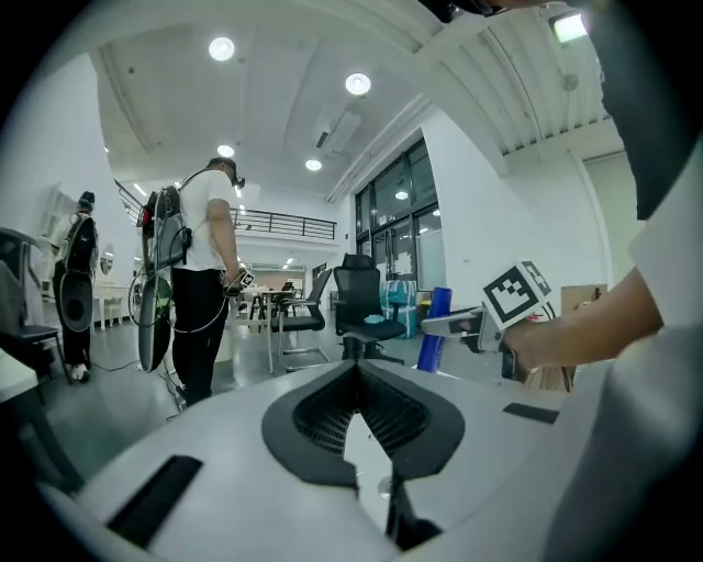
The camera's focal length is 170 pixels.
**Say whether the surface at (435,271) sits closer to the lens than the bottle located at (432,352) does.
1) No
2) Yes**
1)

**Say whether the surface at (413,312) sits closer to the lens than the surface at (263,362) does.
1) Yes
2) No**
2)

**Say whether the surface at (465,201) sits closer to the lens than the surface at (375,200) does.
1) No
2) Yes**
2)

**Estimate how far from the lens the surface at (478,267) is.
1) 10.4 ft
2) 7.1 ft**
2)

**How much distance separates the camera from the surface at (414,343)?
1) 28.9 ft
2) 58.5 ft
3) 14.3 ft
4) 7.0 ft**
4)

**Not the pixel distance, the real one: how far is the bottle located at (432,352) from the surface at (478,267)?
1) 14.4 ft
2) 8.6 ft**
2)

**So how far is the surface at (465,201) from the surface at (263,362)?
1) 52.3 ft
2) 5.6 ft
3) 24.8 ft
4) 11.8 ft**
4)

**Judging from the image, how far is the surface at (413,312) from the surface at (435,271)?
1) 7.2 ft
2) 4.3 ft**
2)

